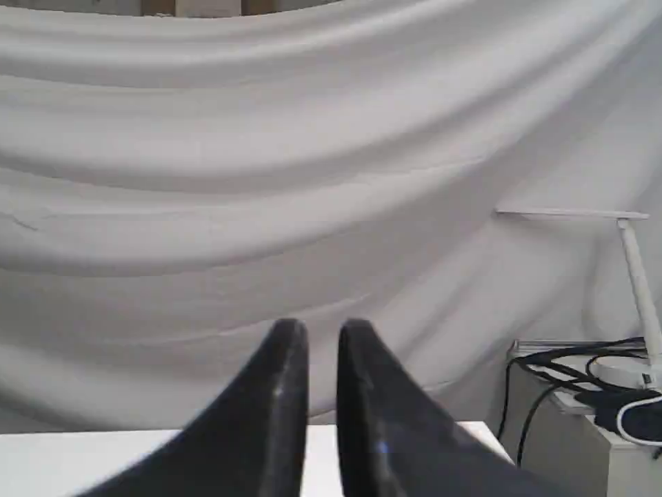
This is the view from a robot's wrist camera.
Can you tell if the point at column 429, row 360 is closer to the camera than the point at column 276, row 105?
No
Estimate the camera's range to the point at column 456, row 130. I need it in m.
1.091 m
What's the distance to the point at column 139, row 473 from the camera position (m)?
0.066 m
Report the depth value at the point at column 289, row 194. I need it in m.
1.055 m
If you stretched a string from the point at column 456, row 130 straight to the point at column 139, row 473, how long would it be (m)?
1.076 m
